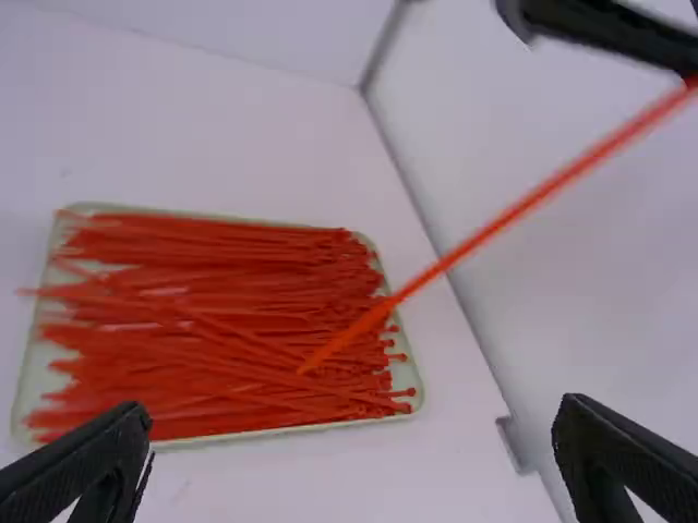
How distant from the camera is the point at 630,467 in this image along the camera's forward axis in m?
0.07

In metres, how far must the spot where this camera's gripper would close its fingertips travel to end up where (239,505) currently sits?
0.31

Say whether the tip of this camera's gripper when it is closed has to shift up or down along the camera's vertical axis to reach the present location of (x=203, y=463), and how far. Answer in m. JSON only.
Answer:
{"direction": "down", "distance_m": 0.129}

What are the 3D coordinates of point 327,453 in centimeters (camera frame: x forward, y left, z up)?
(40.1, 2.1, -17.6)

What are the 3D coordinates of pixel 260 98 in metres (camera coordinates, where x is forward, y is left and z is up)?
(0.733, 0.155, 0.289)

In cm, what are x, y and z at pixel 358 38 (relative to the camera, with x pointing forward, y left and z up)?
(82.6, -1.5, 44.3)

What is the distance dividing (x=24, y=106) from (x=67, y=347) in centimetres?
34.1

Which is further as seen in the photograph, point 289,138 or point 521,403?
point 289,138

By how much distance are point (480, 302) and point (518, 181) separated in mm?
172

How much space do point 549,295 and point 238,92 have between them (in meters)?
0.58

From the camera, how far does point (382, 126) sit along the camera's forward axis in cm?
86.0

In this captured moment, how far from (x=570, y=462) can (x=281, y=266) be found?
1.424ft

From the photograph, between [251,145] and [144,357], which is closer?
[144,357]

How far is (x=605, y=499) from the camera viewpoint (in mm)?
80

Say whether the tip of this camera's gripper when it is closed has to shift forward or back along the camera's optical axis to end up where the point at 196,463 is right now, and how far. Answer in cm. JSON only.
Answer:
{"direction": "forward", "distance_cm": 25.7}

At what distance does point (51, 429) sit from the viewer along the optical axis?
0.32m

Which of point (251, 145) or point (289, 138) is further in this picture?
point (289, 138)

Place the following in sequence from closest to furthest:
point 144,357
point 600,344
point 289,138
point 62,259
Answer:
point 144,357 → point 62,259 → point 600,344 → point 289,138

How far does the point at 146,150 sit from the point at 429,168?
1.422 feet

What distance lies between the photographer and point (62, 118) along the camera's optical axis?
1.726 ft

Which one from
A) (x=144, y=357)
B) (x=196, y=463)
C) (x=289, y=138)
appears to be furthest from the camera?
(x=289, y=138)

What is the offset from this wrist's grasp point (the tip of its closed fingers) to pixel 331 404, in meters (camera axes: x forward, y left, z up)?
(0.323, 0.020, -0.100)

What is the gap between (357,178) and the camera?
0.70 metres

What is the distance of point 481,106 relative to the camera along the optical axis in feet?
2.06

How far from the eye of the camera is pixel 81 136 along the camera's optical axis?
520mm

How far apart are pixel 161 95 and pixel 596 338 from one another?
66.2 cm

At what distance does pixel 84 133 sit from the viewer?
526 mm
